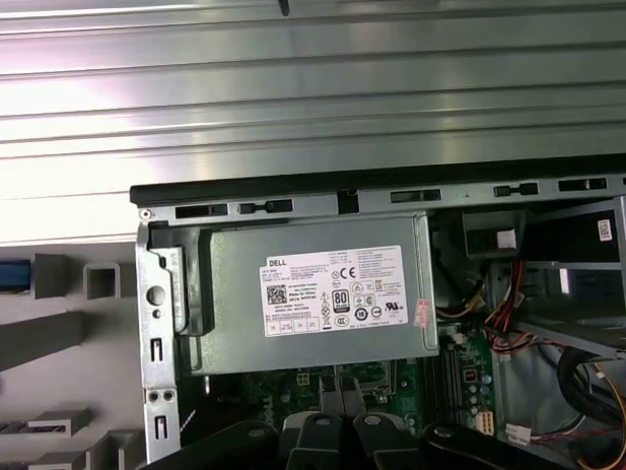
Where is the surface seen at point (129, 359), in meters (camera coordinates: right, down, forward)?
(-0.167, 0.113, 0.360)

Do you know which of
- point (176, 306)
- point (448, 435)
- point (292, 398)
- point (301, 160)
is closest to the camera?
point (448, 435)

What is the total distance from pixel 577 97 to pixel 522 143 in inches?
2.94

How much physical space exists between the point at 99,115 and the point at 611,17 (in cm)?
51.2

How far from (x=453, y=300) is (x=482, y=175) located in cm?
18.1

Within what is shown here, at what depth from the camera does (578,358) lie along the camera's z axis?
0.987 ft

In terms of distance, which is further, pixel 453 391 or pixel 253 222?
pixel 453 391

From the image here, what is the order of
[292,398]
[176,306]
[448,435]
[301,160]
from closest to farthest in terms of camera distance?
[448,435], [176,306], [292,398], [301,160]

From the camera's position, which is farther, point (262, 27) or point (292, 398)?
point (262, 27)

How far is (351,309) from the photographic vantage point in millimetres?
215

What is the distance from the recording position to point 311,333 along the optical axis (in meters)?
0.21

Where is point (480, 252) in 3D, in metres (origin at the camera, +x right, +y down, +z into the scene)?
(0.093, 0.010, 0.222)

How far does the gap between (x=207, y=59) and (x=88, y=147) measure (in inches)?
5.53

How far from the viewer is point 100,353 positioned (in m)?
0.36

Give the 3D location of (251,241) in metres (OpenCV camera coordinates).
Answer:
(-0.033, 0.003, 0.215)

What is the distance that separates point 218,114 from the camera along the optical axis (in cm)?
38.3

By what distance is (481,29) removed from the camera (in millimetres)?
396

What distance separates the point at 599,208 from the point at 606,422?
19.0 centimetres

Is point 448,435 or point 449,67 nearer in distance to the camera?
point 448,435

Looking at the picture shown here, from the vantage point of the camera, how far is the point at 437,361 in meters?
0.35

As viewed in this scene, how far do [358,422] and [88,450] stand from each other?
1.019 ft

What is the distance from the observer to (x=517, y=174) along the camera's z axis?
0.21m

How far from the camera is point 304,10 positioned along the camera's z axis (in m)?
0.39
